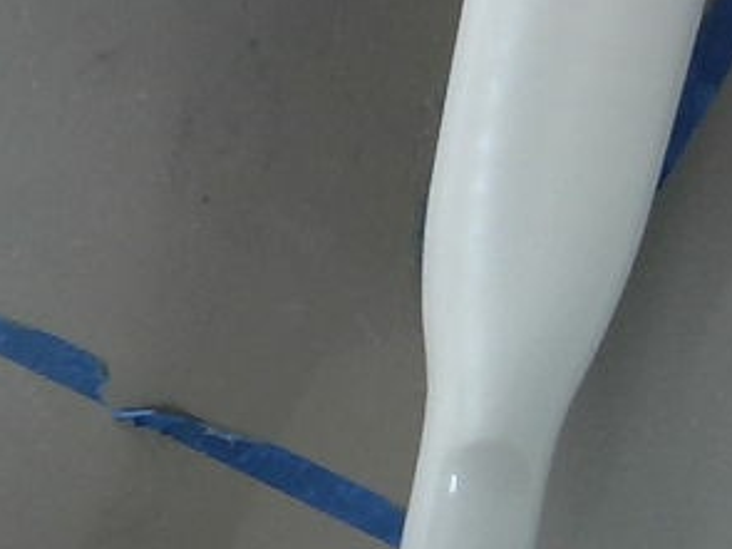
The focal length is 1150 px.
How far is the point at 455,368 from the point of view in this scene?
217 millimetres

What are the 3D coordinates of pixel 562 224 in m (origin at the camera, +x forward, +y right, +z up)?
(0.208, 0.035, 0.009)

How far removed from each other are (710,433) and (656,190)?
0.189 ft

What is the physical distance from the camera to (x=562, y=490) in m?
0.263

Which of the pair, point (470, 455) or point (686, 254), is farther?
point (686, 254)

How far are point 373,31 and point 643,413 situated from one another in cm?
10.3

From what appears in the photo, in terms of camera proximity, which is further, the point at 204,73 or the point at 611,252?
the point at 204,73

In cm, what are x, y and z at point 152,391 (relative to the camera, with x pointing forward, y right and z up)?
(25.8, -4.8, -2.6)

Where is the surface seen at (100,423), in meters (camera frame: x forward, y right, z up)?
(0.259, -0.060, -0.034)

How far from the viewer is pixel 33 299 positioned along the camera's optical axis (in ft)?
0.829

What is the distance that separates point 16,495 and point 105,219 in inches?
2.71

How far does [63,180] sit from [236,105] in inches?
1.62

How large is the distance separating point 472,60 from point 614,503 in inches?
4.56

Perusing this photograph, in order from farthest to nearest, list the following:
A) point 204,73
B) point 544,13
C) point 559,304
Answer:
point 204,73 > point 559,304 > point 544,13

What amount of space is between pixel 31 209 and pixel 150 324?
0.036m

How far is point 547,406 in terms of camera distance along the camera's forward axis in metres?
0.223

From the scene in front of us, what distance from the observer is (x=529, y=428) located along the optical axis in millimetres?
223

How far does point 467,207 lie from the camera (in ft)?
0.662

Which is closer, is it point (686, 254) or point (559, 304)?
point (559, 304)

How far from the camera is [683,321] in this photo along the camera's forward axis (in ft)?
0.839

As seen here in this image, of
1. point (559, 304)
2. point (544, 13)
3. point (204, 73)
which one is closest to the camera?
point (544, 13)

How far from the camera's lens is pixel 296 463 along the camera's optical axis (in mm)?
261

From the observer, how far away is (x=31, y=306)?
253 millimetres
